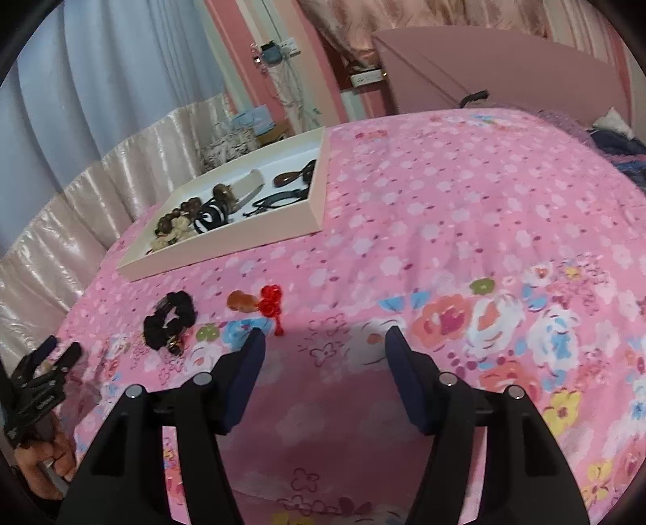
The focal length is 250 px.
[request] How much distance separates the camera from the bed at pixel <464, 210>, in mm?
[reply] 173 mm
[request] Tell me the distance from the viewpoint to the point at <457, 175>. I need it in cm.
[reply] 20.5 cm
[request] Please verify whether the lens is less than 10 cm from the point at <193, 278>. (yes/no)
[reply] No
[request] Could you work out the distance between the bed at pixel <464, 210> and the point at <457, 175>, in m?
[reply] 0.057 m
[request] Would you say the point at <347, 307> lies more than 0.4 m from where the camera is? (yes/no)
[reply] No
